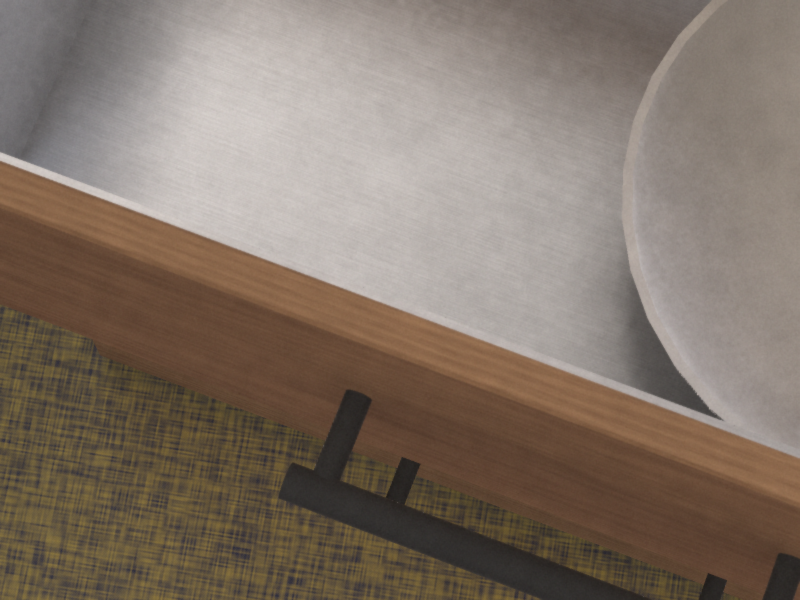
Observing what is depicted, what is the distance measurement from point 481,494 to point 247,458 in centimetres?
10.3

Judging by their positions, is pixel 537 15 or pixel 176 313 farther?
pixel 537 15

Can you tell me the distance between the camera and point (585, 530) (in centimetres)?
93.7

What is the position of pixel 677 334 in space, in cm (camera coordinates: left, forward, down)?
(-8.2, 67.3, 1.0)

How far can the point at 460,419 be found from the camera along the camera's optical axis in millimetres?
623

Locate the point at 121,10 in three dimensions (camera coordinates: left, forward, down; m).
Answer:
(0.090, 0.739, -0.094)

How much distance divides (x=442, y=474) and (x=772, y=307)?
265 mm

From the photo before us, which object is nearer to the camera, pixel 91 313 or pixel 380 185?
pixel 91 313

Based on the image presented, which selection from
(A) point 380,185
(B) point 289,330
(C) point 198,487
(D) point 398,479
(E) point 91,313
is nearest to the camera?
(B) point 289,330

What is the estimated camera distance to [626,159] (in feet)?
2.18

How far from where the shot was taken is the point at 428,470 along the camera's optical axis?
3.096ft

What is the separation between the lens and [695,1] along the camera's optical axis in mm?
739

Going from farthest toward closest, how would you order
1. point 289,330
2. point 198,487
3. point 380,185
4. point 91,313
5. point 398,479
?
point 198,487 > point 398,479 > point 380,185 > point 91,313 > point 289,330

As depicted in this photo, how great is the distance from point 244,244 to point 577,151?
0.15 meters

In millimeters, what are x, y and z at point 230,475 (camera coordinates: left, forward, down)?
(72, 973, 75)

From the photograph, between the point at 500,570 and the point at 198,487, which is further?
the point at 198,487

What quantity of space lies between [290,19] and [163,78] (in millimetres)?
45

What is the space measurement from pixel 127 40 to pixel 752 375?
0.743 ft

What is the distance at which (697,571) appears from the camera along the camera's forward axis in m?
0.93

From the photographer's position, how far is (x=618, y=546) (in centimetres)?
94.2

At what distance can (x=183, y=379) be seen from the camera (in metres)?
0.96

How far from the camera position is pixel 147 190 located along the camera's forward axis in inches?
28.40

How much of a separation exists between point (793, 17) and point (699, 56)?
0.04m
